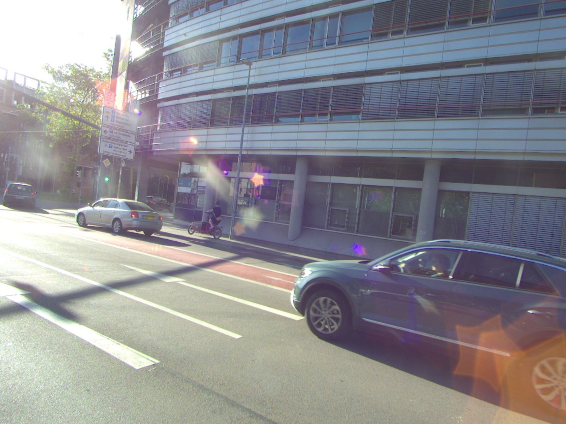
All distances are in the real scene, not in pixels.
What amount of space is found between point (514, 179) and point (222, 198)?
48.4 ft

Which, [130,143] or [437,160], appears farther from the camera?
[130,143]

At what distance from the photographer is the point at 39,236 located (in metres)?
11.3

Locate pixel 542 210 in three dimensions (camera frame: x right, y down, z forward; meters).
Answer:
(9.32, -0.05, 12.31)

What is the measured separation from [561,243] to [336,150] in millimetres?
8947

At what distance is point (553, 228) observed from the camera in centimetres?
1211

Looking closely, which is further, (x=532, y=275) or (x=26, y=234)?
(x=26, y=234)

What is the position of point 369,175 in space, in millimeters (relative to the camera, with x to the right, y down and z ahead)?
(3941, -1577, 15766)

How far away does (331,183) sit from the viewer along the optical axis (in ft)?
54.5

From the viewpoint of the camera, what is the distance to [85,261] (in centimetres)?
808

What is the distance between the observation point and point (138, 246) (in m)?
12.0

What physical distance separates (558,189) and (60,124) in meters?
46.5

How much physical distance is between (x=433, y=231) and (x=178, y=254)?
9702 mm

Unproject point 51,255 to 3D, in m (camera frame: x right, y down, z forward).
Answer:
(-5.49, 1.00, 8.42)

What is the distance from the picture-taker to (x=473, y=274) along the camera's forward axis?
13.9ft

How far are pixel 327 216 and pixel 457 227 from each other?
18.5ft

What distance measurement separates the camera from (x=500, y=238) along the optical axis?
12.9 meters

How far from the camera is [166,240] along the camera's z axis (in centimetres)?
1527

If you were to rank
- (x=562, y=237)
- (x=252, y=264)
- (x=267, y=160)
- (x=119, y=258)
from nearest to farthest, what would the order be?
1. (x=119, y=258)
2. (x=252, y=264)
3. (x=562, y=237)
4. (x=267, y=160)

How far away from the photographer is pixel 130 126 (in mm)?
23143

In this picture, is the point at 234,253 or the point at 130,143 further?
the point at 130,143

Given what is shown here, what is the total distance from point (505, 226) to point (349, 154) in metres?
6.57

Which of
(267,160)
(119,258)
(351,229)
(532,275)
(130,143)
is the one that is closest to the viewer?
(532,275)
